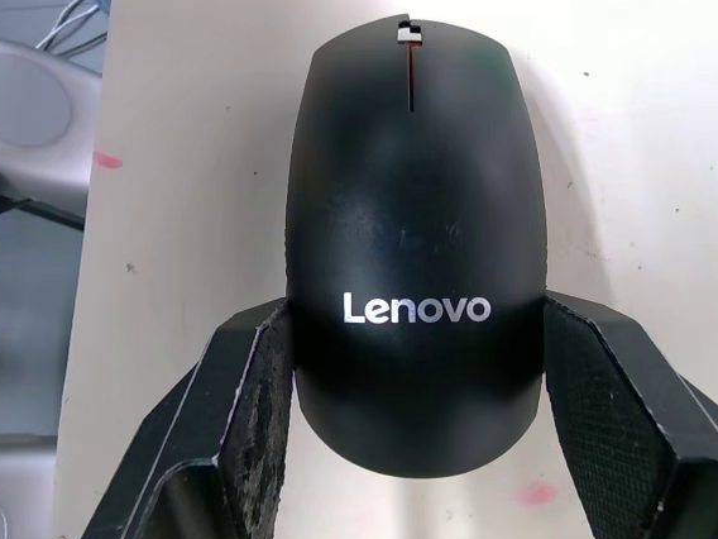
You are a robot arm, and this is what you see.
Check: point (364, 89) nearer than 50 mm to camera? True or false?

False

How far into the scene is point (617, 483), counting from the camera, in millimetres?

64 mm

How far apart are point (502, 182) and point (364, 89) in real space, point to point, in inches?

1.3 in

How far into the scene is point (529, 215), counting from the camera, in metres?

0.095 m

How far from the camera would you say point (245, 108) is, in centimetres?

15.2 cm

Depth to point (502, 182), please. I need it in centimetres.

9.3 cm

